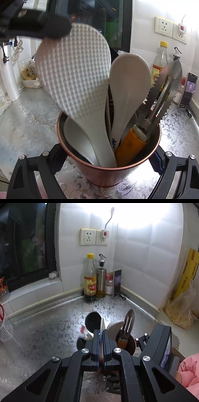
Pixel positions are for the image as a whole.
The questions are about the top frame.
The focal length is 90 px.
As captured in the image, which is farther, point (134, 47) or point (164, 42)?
point (134, 47)

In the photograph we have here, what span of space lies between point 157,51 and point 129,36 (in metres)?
0.173

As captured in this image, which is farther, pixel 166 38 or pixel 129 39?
pixel 129 39

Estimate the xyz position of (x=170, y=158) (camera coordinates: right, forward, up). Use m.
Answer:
(0.061, 0.052, -0.050)

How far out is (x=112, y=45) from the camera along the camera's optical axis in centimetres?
49.5

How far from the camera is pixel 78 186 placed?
118 millimetres

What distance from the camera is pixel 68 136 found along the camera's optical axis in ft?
0.223

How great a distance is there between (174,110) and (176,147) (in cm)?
18.3

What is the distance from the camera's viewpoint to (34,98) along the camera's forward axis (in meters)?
0.382

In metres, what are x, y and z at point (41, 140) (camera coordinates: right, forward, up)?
(-0.157, 0.201, -0.105)

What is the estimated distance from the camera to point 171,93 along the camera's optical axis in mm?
60

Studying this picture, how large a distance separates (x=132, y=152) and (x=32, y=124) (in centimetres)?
30.3

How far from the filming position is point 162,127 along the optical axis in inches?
9.18

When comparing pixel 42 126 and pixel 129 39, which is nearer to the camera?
pixel 42 126

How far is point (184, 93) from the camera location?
275 millimetres

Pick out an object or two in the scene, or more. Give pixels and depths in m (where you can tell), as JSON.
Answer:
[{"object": "patterned metal counter", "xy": [27, 119], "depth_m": 0.262}, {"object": "dimpled white rice paddle", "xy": [73, 73]}, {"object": "phone", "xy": [187, 90]}, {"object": "copper cup", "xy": [108, 176]}, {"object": "white soup spoon", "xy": [75, 135]}, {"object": "smooth white spoon", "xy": [129, 85]}]

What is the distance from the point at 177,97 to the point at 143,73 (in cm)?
41.0

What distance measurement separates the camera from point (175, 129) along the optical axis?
0.219 meters
